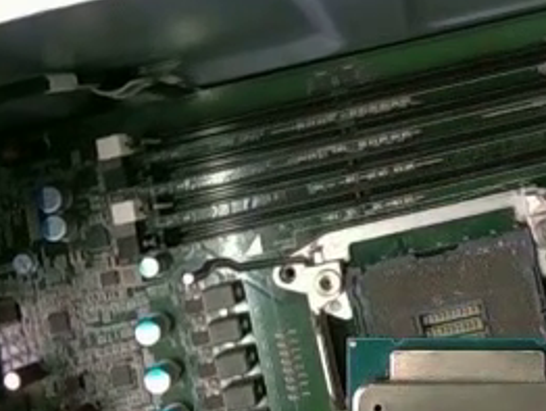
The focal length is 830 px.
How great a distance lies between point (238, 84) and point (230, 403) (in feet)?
0.323

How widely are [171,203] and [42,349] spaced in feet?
0.206

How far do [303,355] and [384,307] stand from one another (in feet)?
0.098

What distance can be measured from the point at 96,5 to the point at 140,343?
0.557 ft

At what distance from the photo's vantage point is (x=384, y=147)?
0.843 feet

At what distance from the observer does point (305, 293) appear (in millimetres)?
264

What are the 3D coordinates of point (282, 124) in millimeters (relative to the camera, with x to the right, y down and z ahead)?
(3, -26, 264)

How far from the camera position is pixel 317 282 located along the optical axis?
0.852 ft

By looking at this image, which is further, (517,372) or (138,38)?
(138,38)

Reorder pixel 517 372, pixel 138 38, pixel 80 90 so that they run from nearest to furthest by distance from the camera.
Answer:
pixel 517 372 → pixel 138 38 → pixel 80 90

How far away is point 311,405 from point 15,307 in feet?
0.327

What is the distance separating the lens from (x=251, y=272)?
26.8 cm

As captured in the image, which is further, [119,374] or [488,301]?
[119,374]

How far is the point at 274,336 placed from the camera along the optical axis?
26.7 centimetres

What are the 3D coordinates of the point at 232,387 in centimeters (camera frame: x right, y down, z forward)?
(-1.1, 5.5, 26.5)

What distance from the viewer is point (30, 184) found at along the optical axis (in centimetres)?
28.2

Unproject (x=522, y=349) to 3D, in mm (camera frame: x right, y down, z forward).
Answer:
(45, 26, 149)

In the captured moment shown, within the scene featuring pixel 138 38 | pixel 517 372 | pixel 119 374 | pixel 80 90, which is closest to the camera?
pixel 517 372

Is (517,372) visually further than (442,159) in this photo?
No

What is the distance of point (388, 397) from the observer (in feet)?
0.487

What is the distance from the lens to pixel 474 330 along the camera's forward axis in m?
0.252

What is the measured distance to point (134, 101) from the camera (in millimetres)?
269

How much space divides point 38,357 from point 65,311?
0.056ft
